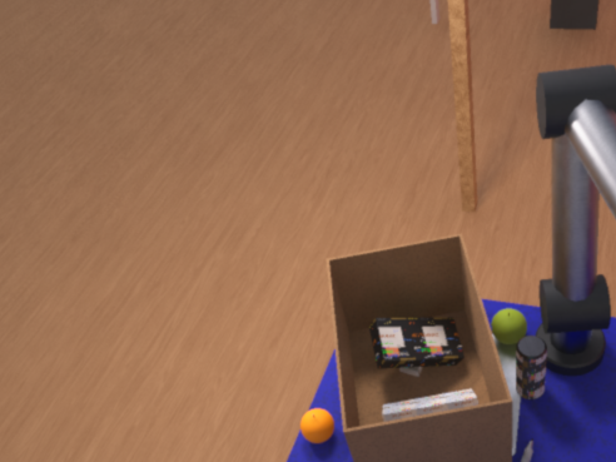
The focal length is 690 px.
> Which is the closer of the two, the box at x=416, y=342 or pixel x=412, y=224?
The box at x=416, y=342.
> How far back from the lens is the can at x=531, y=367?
1.17 meters.
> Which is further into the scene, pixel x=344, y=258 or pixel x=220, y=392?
Pixel x=220, y=392.
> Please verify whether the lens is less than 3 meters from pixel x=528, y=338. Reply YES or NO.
YES.
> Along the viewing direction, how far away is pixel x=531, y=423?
1.20 meters.
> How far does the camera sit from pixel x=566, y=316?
1.17 meters.
